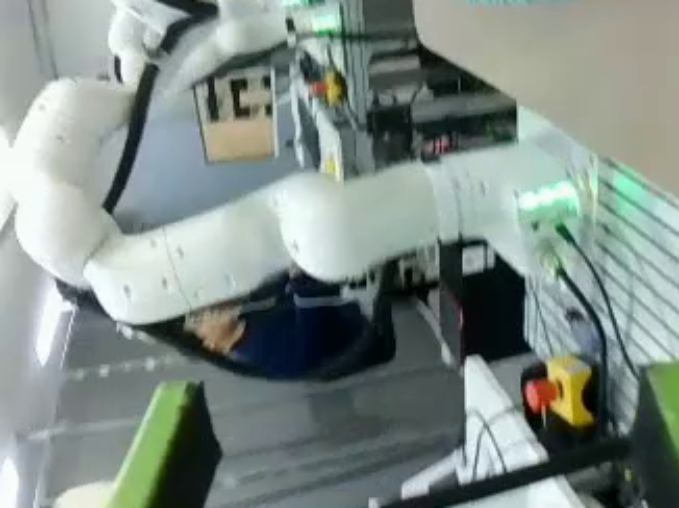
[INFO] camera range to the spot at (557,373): 1.02 m
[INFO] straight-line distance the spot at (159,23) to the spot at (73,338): 4.44 m
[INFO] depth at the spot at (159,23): 0.93 m
